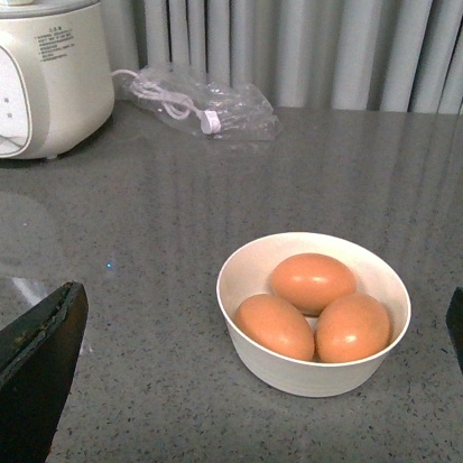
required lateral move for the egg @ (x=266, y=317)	Right
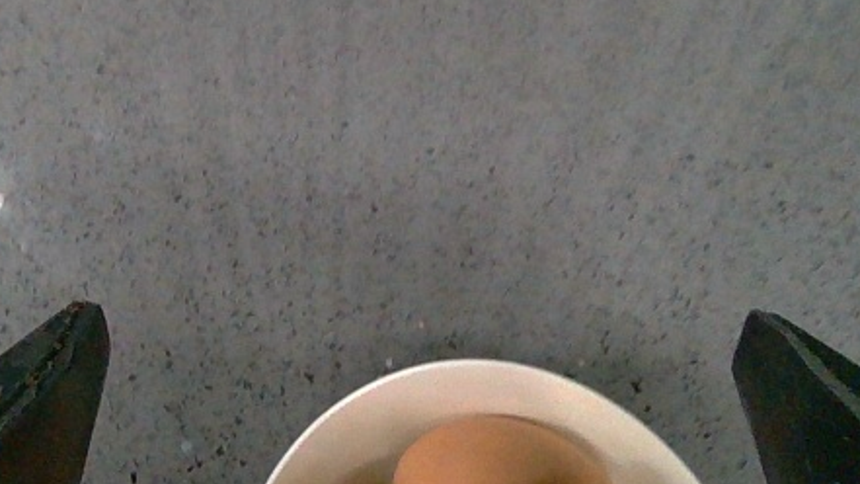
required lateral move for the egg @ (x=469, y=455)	Right
